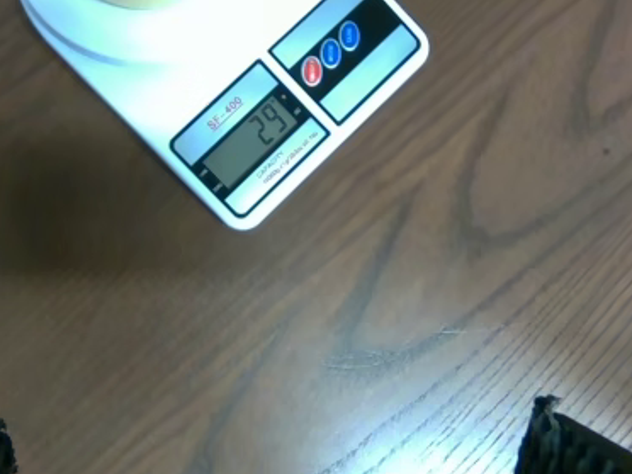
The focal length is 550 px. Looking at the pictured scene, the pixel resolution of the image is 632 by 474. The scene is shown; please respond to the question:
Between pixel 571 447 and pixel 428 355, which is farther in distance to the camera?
pixel 428 355

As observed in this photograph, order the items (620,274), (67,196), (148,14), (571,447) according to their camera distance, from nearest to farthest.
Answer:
(571,447)
(148,14)
(67,196)
(620,274)

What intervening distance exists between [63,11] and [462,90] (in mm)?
221

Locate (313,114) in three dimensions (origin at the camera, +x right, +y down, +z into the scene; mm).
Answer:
(-2, -65, 298)

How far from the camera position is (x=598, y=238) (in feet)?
1.062

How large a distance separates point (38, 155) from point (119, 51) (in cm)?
7.6

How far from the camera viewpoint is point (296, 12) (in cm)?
29.9

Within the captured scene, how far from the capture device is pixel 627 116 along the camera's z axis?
33.6 centimetres

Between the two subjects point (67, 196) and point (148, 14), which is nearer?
point (148, 14)

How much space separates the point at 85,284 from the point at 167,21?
144 millimetres

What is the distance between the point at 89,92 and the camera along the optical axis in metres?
0.303

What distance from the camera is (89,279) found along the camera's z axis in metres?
0.289

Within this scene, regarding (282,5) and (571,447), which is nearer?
(571,447)

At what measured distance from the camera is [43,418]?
0.905 feet

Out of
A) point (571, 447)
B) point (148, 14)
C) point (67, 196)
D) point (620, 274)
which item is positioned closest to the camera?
point (571, 447)

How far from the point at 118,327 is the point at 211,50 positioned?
0.155 metres

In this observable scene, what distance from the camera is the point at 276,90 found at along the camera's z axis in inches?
11.59

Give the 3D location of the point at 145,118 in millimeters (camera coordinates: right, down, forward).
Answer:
(-89, -62, 281)

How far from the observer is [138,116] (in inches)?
11.06

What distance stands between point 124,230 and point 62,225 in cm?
3.5

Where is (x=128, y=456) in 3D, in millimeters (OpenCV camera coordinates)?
(-98, 115, 278)

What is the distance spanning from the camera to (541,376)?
12.15 inches

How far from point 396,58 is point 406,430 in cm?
20.1
